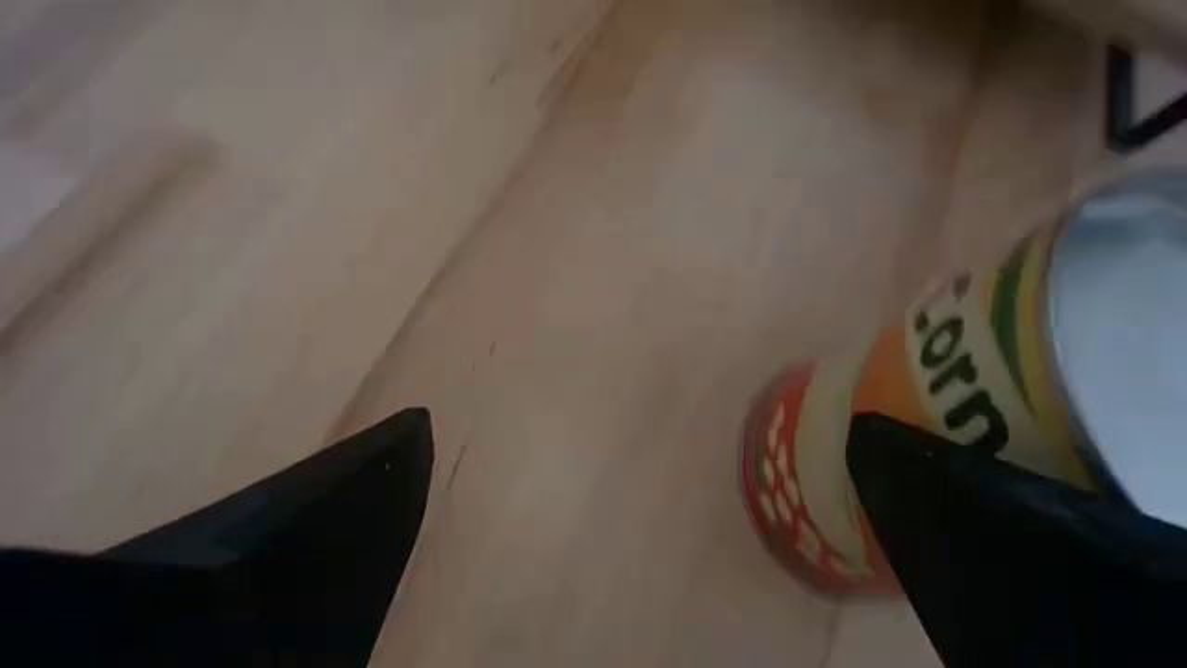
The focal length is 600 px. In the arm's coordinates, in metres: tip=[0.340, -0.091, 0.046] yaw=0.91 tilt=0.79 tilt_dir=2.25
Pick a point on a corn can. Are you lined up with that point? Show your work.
Corn can: pixel (965, 427)
Where the gripper would land, going straight down: (594, 489)
Offset right in the picture ~ 0.040 m
Offset up in the picture ~ -0.002 m
Picture right, in the arm's axes = (cos(yaw), sin(yaw)) = (cos(0.91), sin(0.91)) = (0.614, 0.790)
Picture up, in the arm's axes = (-sin(yaw), cos(yaw)) = (-0.790, 0.614)
Move = offset right * picture right + offset up * picture up = 0.040 * (0.614, 0.790) + (-0.002) * (-0.790, 0.614) = (0.026, 0.030) m
New position = tip + move = (0.340, -0.091) + (0.026, 0.030) = (0.366, -0.061) m
Length of the move = sqrt(0.026**2 + 0.030**2) = 0.040 m
Lined up (within 0.02 m)? 0.040 >= 0.02, so no
